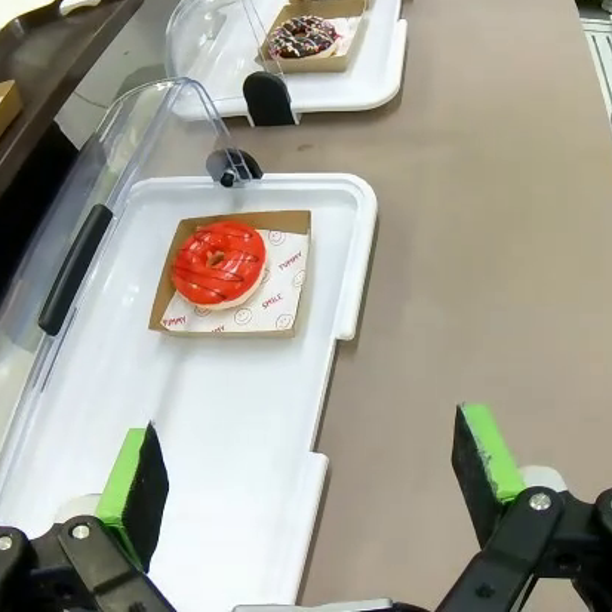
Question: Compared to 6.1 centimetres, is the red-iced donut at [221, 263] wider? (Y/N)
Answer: Y

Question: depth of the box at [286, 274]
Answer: I'd estimate 50.3 centimetres.

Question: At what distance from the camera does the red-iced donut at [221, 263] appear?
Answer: The red-iced donut at [221, 263] sits about 49.8 centimetres away.

